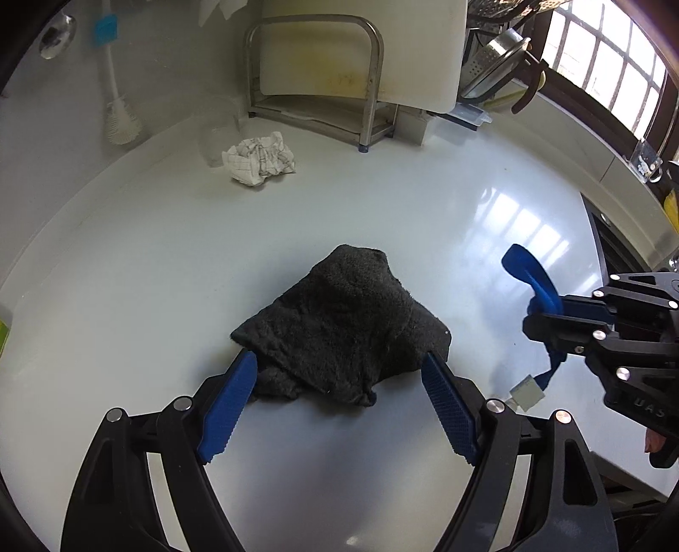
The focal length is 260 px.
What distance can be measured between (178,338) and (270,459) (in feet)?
0.32

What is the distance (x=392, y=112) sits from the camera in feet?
0.95

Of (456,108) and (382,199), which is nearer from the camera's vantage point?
(382,199)

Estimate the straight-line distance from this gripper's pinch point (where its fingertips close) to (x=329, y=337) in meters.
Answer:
0.01

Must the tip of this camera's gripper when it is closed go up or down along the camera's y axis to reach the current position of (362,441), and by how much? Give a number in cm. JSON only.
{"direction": "down", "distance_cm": 5.3}

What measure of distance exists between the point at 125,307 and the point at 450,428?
0.740 ft

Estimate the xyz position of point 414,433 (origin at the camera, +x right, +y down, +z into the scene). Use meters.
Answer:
(0.044, 0.087, 0.130)

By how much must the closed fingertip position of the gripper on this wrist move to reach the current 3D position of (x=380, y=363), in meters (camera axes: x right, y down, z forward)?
(0.023, 0.010, 0.013)

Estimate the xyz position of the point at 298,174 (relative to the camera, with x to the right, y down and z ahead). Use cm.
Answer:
(-4.3, -11.4, 25.2)

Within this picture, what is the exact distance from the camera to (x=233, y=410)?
0.277 feet

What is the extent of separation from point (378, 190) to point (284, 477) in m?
0.25

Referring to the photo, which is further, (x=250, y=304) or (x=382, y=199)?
(x=382, y=199)

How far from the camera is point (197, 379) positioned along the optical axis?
13.5 cm

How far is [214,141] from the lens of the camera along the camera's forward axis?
0.962ft

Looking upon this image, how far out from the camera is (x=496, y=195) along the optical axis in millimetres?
272

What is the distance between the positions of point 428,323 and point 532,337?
66mm

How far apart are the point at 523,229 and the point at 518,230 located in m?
0.01

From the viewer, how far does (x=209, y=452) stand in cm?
6.0

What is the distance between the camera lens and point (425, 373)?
0.366ft

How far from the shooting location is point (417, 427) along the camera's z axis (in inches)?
5.19

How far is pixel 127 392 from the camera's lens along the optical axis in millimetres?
120

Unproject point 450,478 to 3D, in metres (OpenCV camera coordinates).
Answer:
(0.066, 0.116, 0.113)

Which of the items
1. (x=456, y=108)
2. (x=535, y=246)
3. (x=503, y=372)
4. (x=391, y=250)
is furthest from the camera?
(x=456, y=108)

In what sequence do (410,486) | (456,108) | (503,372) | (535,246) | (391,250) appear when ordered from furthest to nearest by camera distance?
(456,108), (535,246), (391,250), (503,372), (410,486)

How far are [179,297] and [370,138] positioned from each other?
262 mm

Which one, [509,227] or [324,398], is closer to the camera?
[324,398]

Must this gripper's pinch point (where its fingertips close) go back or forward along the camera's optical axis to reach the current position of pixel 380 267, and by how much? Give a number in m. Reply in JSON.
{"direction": "forward", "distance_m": 0.027}
